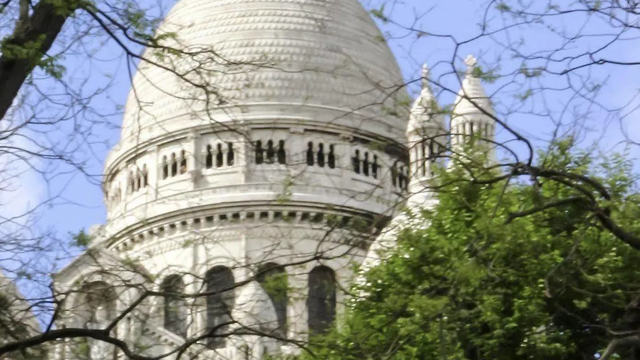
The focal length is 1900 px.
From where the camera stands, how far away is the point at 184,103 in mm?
62788

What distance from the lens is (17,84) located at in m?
8.47

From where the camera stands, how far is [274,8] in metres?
74.5

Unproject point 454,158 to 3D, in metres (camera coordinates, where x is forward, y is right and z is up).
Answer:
(11.19, 0.79, 0.13)

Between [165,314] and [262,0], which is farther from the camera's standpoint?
[262,0]

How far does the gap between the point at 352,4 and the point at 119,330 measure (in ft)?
132

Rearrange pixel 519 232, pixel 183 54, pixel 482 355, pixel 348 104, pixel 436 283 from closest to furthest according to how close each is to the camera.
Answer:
pixel 183 54
pixel 436 283
pixel 519 232
pixel 482 355
pixel 348 104

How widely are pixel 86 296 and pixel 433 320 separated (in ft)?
6.53

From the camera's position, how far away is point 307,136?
226 ft

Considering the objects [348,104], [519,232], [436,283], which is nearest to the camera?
[436,283]

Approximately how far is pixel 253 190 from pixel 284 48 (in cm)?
738

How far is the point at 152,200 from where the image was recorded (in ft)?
226

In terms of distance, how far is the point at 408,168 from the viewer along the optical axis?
1256 cm

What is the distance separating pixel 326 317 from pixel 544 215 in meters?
28.8

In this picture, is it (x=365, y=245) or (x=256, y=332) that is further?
(x=365, y=245)

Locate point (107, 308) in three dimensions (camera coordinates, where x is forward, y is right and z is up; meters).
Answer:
(11.31, -1.27, -0.77)

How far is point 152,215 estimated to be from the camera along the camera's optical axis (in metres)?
68.5

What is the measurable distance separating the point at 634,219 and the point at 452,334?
212 inches

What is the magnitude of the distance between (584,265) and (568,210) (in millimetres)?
11431

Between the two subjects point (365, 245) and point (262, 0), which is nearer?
point (365, 245)

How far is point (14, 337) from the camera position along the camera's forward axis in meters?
10.1

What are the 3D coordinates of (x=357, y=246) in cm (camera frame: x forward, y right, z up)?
(1126, 22, -39)

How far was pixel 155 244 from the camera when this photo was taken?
67.7 metres
